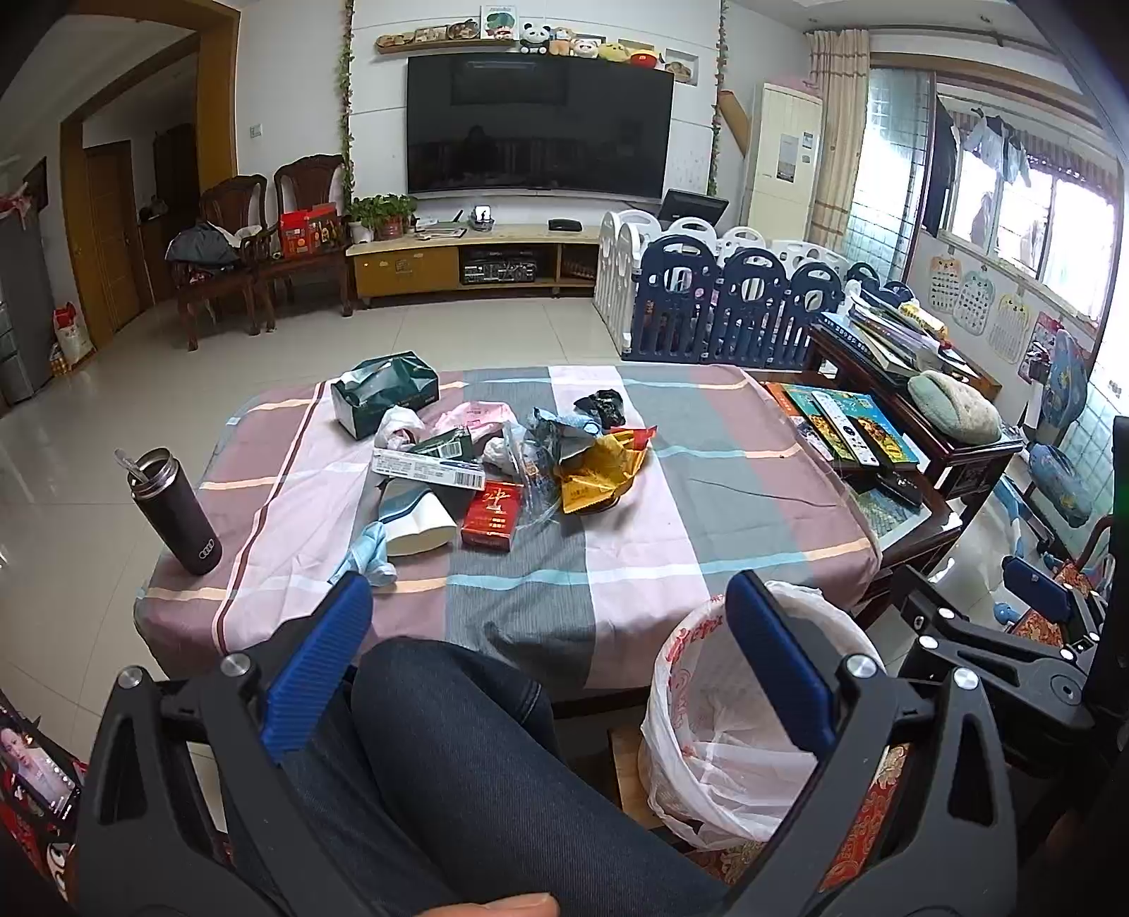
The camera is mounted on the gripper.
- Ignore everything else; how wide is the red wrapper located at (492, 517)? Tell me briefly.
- Around 0.058 m, I'd say.
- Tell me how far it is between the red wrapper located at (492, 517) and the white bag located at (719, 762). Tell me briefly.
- ~0.448 m
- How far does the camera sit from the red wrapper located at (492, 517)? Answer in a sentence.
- That's 0.489 m.
